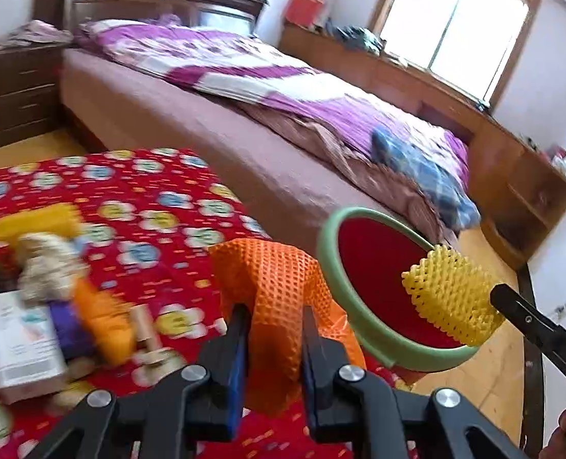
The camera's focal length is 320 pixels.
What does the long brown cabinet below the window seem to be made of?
wood
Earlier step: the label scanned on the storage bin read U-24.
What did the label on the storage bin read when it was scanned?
U-24
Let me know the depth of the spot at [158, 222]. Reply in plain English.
From the viewpoint of this photo, the spot at [158, 222] is 0.33 m away.
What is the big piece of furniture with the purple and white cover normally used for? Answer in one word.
sleeping
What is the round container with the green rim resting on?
the red patterned tablecloth
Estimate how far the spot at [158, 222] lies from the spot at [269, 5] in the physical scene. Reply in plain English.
distance from the spot at [269, 5] to the spot at [158, 222] is roughly 3.21 m
